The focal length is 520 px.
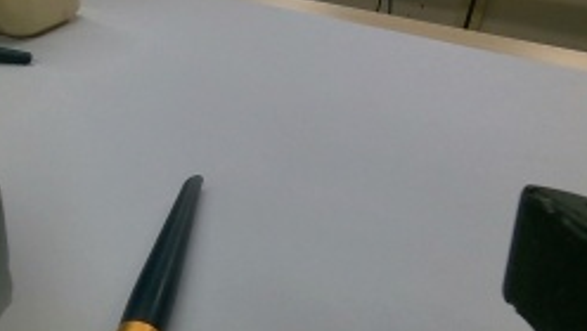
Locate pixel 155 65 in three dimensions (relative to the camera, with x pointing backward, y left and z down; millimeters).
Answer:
(-376, 104, -76)

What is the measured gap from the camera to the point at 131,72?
0.363 m

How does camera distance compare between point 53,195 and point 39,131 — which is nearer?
point 53,195

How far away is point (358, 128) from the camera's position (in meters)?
0.324

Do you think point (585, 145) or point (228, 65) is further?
point (228, 65)

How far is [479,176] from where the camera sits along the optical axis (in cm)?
29.2

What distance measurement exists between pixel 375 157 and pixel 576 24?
53.34 inches

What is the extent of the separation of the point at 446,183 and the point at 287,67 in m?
0.158

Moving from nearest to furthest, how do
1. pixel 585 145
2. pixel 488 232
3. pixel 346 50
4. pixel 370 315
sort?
pixel 370 315
pixel 488 232
pixel 585 145
pixel 346 50

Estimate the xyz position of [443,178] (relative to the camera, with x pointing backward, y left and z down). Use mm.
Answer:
(-288, -77, 7)

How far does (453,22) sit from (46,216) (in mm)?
1448

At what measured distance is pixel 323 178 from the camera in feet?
0.911

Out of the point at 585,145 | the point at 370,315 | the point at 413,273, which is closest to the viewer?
the point at 370,315

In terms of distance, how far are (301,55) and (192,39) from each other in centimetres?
9.3

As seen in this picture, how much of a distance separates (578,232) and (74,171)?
23.9cm

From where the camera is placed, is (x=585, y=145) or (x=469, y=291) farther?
(x=585, y=145)

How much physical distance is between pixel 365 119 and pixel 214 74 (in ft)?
0.376

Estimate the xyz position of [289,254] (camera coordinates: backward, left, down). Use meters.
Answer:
(-0.230, 0.002, 0.039)

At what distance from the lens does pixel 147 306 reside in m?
0.181

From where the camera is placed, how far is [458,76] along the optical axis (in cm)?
39.6

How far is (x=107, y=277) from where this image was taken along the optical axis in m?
0.206

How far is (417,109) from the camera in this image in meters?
0.348

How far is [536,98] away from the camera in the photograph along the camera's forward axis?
0.375 meters
